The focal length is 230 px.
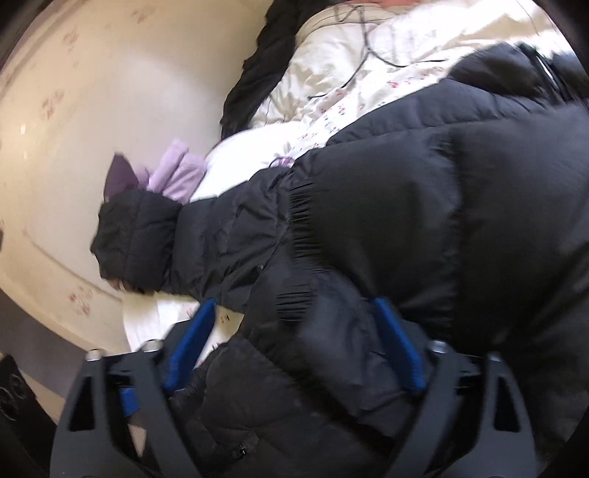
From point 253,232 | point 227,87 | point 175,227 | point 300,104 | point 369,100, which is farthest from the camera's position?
point 227,87

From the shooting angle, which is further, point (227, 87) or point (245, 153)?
point (227, 87)

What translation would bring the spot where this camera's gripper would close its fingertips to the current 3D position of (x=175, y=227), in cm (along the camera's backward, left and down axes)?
(-26.4, 22.7, -6.7)

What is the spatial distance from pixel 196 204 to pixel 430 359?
1.369 ft

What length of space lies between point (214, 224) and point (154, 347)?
0.919 ft

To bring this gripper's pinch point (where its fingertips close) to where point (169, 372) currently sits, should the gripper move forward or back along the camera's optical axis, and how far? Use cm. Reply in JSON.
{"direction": "back", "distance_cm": 7.3}

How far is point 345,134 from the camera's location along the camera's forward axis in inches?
7.93

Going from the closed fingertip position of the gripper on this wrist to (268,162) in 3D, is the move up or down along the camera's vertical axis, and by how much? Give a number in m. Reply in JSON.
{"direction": "up", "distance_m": 0.196}

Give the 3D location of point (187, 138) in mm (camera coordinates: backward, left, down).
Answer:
(-679, 373, -369)

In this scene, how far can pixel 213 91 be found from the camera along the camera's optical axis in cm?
67.4

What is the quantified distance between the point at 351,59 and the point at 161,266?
1.994 feet

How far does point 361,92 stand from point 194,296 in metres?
0.46

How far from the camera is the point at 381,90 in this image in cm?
29.7

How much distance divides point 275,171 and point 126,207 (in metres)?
0.28

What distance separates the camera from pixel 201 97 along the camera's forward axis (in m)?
0.66

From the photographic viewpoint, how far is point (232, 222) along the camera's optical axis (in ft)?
0.93

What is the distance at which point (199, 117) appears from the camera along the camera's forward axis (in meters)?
0.68

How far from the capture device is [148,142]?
610 millimetres

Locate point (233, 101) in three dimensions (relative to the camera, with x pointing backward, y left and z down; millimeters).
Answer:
(-590, 187, -439)

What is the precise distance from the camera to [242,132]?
551mm

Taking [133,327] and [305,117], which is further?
[305,117]

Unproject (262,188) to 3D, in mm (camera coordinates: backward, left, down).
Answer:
(-269, 38, -66)

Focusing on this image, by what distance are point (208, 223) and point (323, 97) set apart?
372 millimetres

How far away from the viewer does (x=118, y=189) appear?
412mm

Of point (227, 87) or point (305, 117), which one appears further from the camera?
point (227, 87)

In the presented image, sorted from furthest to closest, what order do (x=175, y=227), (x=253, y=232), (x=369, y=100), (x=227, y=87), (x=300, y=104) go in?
1. (x=227, y=87)
2. (x=300, y=104)
3. (x=175, y=227)
4. (x=369, y=100)
5. (x=253, y=232)

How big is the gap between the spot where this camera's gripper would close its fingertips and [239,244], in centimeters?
13.6
